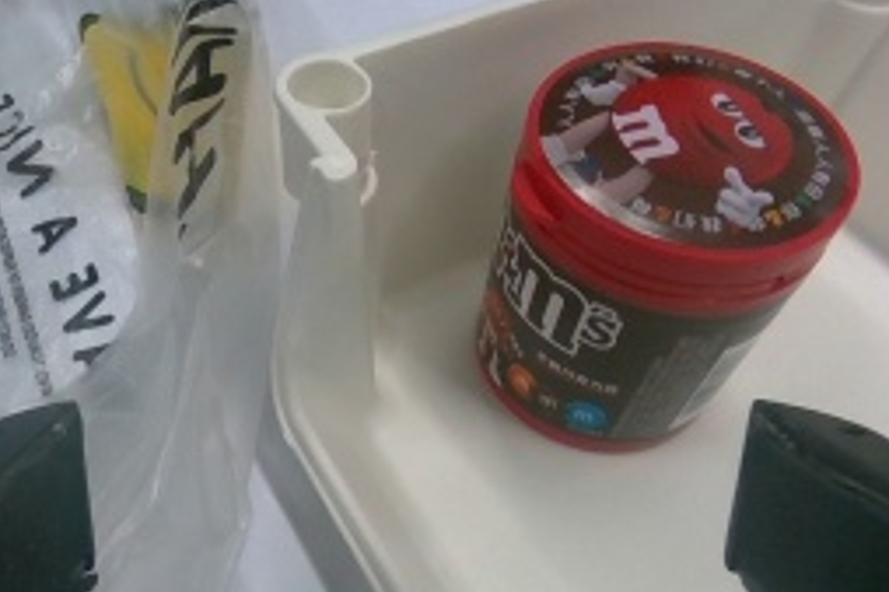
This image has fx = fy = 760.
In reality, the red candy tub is 6.1 centimetres wide.
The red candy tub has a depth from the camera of 13.6 centimetres.
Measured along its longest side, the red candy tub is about 9.3 centimetres.
